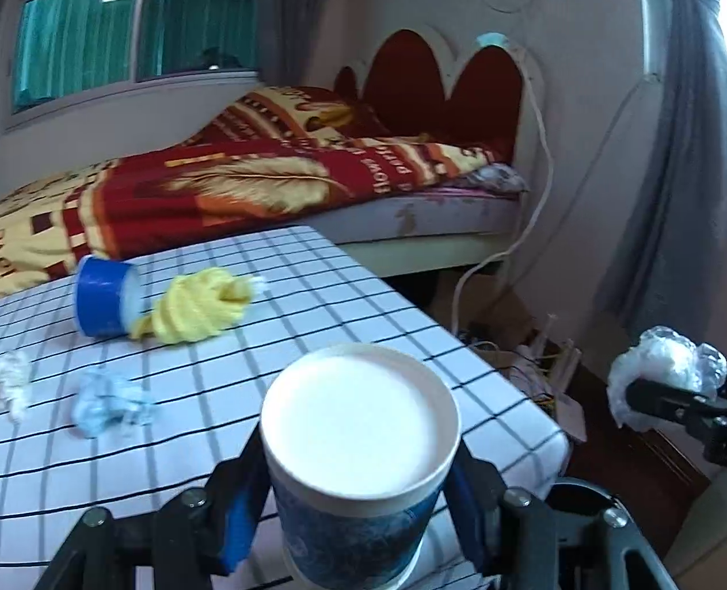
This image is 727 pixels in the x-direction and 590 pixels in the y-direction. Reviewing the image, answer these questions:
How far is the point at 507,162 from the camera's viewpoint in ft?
3.11

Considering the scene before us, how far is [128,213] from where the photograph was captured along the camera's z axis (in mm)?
482

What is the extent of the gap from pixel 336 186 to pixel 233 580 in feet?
2.11

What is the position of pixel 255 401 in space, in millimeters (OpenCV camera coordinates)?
(-77, 75, 235)

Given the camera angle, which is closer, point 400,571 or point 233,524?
point 233,524

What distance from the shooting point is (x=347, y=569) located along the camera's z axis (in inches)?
3.23

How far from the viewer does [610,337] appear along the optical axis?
81.6 centimetres

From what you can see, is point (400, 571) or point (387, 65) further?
point (387, 65)

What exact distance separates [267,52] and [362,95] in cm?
64.0

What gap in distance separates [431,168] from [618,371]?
0.71 meters

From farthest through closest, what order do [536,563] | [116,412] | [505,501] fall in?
[116,412], [505,501], [536,563]

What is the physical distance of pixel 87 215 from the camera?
44.6 cm

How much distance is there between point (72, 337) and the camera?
0.28m

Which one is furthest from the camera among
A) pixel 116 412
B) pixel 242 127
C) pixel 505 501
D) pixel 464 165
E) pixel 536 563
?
pixel 242 127

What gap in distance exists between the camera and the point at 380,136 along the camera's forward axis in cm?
141.7

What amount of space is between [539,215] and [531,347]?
0.41 metres

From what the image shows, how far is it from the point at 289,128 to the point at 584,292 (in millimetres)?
1221

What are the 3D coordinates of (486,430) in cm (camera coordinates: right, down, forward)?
(8.5, 9.1, 21.8)

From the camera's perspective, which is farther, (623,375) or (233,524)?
(623,375)

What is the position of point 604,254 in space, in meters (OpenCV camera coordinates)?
(0.656, -0.133, 0.800)

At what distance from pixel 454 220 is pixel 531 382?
0.49m

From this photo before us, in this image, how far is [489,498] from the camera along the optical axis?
7.1 cm

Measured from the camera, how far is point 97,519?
5.2cm
